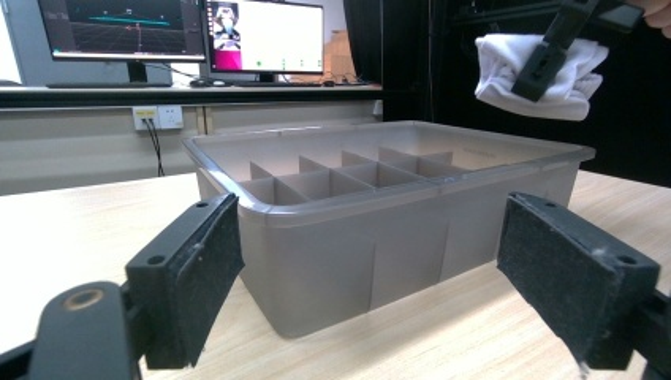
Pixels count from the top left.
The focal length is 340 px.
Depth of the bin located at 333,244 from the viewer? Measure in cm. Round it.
Approximately 17 cm.
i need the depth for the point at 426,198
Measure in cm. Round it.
Approximately 19 cm.
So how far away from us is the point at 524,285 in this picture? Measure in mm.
Approximately 86 mm.
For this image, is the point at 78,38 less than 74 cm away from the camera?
No.
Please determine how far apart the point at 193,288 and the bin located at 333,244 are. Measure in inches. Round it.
Approximately 4 in.
